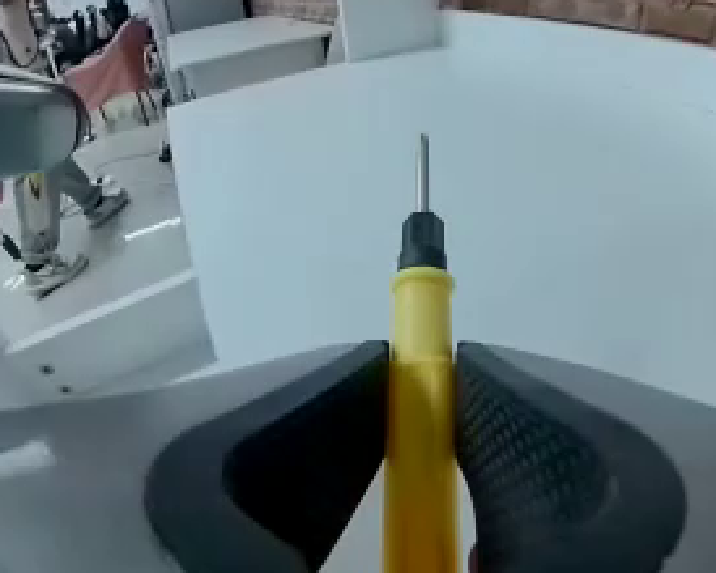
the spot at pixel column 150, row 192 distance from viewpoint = 2.154 meters
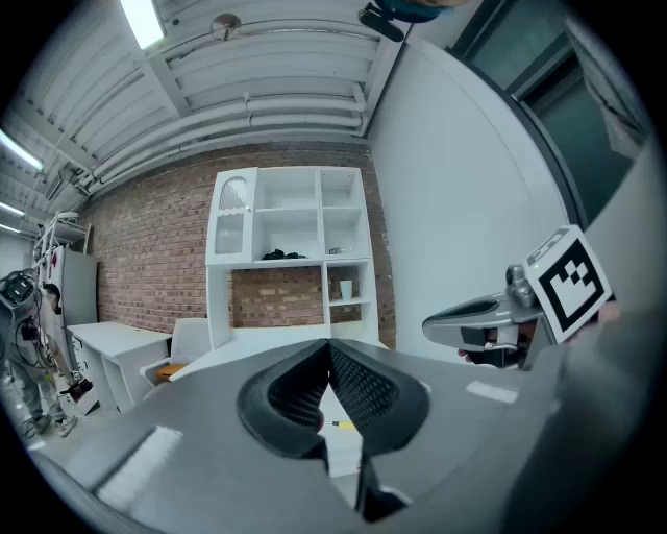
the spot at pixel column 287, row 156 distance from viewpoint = 1.314 meters
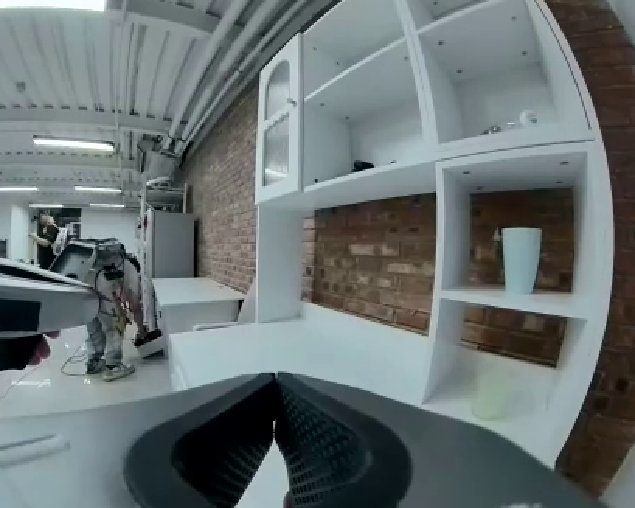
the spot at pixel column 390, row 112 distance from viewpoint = 0.760 meters
